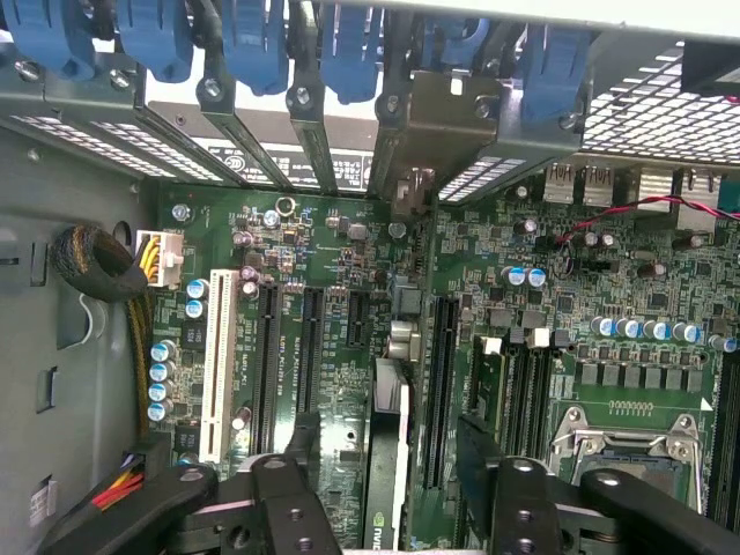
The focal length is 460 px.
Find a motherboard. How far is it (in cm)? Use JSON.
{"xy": [510, 338], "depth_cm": 19.9}
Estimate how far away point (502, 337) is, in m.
0.217
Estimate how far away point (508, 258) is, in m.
0.216
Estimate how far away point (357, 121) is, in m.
0.106
